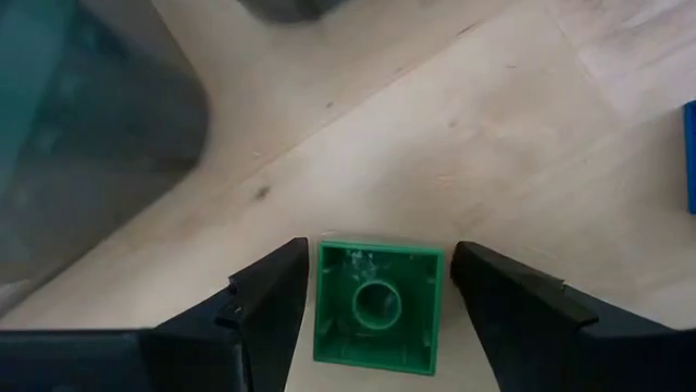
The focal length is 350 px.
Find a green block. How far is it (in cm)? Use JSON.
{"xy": [377, 279], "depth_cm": 9.9}
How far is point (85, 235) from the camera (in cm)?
11.7
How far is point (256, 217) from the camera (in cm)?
11.3
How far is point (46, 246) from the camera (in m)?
0.11
